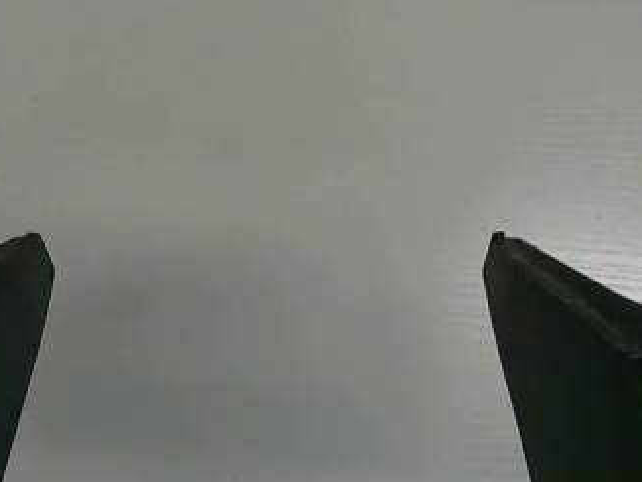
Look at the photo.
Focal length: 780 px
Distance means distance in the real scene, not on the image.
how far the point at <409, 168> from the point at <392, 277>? Roughly 4.8 cm.
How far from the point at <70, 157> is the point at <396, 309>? Approximately 16.7 cm.
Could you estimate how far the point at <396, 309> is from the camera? I'd say 34.1 cm.
